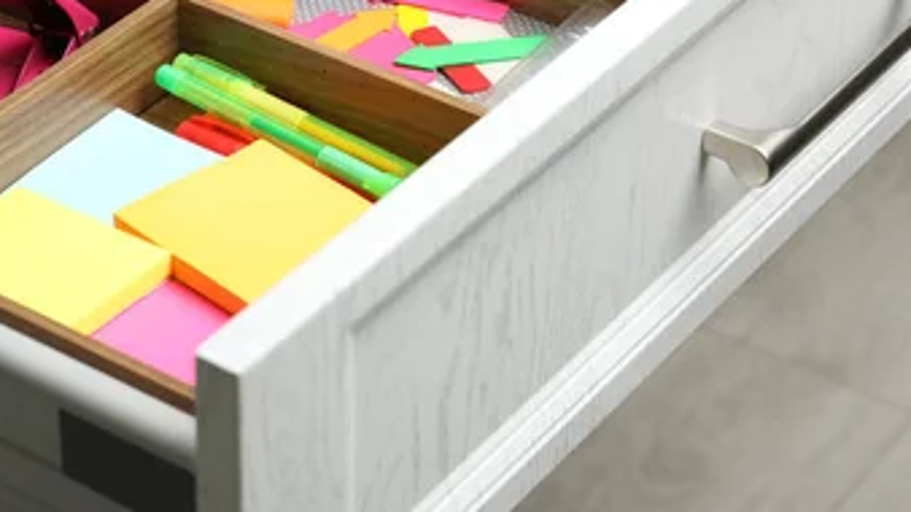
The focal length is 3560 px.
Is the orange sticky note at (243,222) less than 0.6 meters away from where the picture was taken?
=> no
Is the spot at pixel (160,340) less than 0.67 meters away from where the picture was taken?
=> no
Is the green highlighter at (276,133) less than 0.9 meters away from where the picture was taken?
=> no
